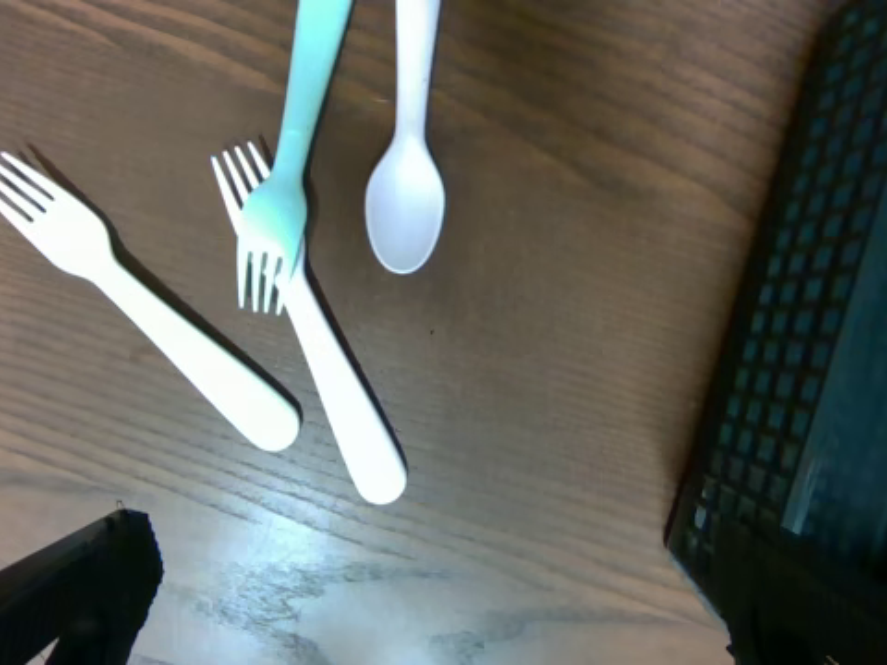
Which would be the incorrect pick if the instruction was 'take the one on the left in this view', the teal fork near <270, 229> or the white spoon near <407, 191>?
the white spoon
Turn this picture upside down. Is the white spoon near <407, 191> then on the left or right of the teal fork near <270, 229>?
left
